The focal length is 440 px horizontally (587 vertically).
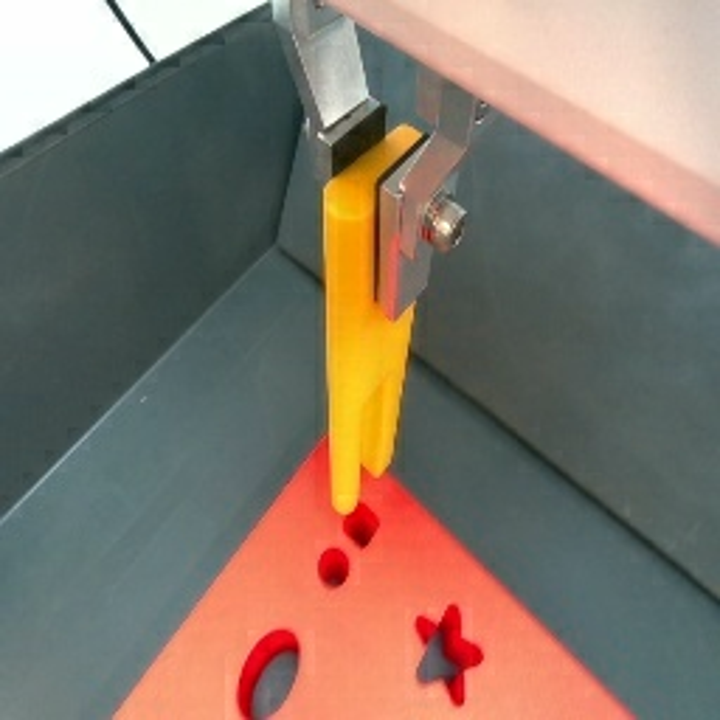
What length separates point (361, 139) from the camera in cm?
13.0

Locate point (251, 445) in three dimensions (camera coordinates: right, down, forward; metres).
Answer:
(-0.078, 0.050, 0.339)

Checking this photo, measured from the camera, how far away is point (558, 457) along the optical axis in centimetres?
33.2

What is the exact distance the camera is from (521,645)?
0.775 feet

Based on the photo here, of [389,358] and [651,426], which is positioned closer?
[389,358]

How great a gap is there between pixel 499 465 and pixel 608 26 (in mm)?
305

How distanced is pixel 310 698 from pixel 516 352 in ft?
0.762

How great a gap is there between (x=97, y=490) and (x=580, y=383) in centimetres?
35.9

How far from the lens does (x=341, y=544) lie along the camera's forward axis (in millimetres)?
259

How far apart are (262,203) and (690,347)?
1.145 feet

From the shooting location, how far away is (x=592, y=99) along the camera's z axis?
0.063 metres

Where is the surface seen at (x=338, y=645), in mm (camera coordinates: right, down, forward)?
(-7, 114, 233)

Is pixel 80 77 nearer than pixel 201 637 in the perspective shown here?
No

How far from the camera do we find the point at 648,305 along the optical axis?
0.297 meters

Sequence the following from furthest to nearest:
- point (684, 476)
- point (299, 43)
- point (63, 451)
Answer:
point (63, 451) → point (684, 476) → point (299, 43)

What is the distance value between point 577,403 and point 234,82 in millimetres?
328

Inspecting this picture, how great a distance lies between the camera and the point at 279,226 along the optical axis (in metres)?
0.429

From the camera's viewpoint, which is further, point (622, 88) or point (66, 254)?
point (66, 254)

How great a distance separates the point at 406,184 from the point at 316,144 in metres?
0.028

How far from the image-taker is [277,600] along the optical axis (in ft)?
0.795

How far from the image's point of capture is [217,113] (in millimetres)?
353

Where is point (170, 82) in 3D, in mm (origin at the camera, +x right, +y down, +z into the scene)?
(-133, -152, 318)

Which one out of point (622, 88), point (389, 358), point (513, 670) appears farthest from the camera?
point (513, 670)
